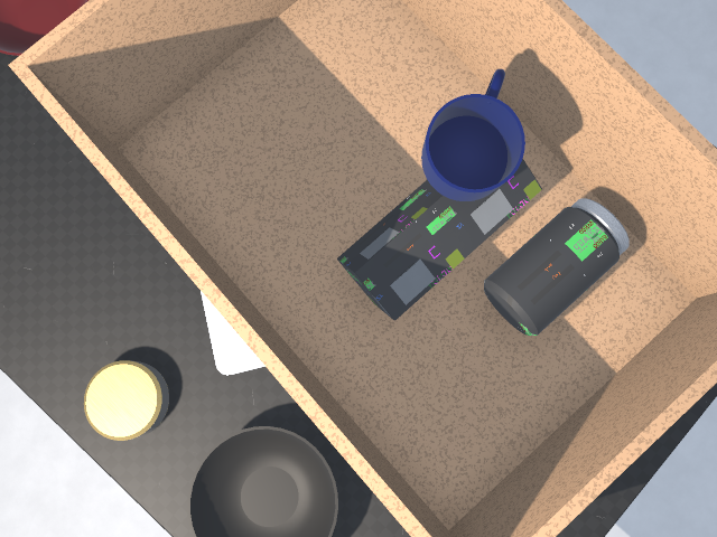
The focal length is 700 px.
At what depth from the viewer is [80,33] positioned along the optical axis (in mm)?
627

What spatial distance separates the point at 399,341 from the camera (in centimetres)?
77.8

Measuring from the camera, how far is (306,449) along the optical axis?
0.732m

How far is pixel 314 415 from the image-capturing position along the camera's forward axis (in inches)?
21.84

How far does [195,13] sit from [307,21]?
16.5cm

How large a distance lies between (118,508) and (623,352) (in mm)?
1289

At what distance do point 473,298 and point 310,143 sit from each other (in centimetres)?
26.2

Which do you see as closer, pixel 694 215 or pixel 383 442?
pixel 694 215

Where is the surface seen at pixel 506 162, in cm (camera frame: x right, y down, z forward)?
(15.0, -10.7, 70.3)

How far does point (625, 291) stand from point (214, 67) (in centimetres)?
54.7

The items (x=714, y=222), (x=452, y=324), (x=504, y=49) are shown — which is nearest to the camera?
(x=714, y=222)

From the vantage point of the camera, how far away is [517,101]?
0.789 metres

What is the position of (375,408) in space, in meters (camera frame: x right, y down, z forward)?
(0.019, 0.155, 0.767)

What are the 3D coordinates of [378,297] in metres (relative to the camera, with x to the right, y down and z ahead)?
(0.020, 0.029, 0.713)

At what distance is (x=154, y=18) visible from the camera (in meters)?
0.685

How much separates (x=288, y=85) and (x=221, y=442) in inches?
16.52

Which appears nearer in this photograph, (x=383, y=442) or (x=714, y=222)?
(x=714, y=222)

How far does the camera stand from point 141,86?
2.496 ft

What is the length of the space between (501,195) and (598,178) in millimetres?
120

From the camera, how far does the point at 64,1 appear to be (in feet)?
2.818

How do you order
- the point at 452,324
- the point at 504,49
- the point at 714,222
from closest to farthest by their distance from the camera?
the point at 714,222 < the point at 504,49 < the point at 452,324

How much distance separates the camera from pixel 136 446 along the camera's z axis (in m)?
0.771
